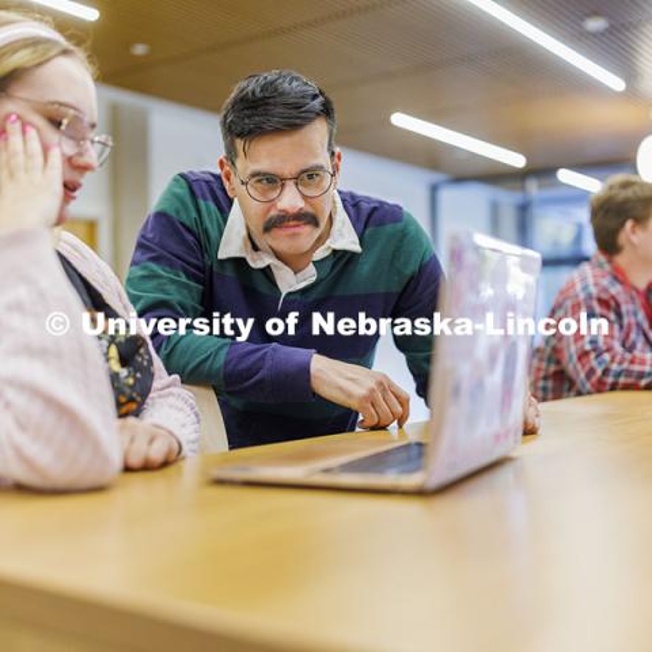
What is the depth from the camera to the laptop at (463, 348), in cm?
84.4
